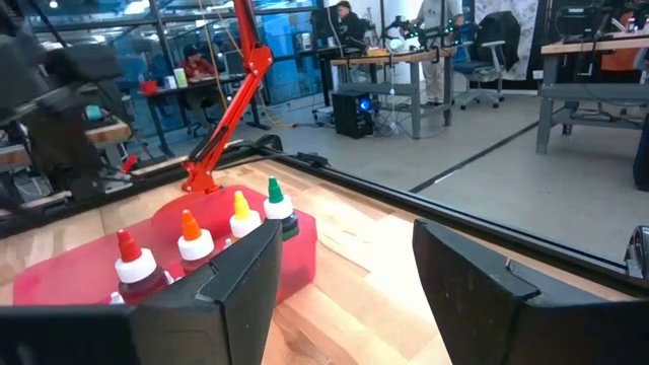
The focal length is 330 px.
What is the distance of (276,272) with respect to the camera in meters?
0.096

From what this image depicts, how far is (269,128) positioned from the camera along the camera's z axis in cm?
430.8

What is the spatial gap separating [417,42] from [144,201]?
9.979ft

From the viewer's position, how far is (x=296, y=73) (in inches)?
174.45

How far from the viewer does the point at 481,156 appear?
2695 mm

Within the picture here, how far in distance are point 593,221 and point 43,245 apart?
2.201 metres

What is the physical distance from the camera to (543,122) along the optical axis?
8.383 feet

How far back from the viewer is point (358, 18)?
319.5 cm

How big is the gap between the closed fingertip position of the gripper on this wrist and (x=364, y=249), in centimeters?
29.8

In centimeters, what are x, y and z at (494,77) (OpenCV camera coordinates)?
(205.2, -126.7, 392.0)

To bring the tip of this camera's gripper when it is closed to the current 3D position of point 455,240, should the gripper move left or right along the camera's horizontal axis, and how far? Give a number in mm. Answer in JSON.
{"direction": "right", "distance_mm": 24}

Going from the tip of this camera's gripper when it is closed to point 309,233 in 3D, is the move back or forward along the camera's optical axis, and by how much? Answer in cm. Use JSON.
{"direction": "forward", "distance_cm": 22.6}

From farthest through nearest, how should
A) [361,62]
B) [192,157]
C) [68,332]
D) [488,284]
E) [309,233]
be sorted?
[361,62], [192,157], [309,233], [488,284], [68,332]

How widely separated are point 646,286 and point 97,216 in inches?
29.69

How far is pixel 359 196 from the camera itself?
0.532 m

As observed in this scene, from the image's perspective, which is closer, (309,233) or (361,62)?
(309,233)

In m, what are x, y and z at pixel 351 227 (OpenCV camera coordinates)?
(0.039, 0.060, 0.448)

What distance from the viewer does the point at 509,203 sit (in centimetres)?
196.5

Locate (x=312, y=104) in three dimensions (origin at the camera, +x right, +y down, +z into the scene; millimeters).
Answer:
(-141, -1099, 4629)

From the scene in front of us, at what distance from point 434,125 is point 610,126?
155.4 centimetres

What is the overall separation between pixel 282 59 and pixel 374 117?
1505 mm

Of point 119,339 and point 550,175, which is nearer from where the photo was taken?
point 119,339

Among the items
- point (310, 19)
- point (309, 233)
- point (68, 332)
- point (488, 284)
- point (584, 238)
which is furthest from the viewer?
point (310, 19)

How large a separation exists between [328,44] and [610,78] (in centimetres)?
265.5

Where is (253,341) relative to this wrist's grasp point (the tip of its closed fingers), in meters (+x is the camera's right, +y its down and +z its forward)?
(-0.027, 0.018, -0.033)

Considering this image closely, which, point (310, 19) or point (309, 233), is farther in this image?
point (310, 19)

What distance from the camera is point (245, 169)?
2.347 ft
